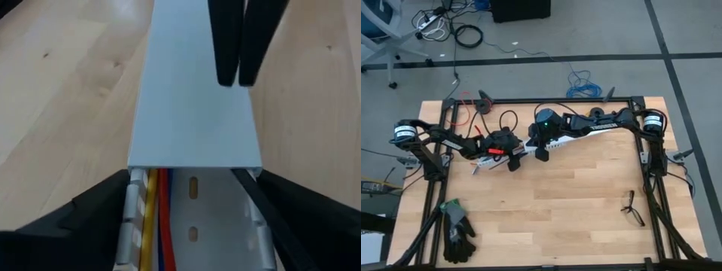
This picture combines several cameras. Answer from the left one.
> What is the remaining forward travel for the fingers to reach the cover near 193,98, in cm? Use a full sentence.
The gripper's remaining advance to be level with the cover near 193,98 is 1.0 cm.
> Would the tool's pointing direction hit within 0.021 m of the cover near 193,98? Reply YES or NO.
NO.
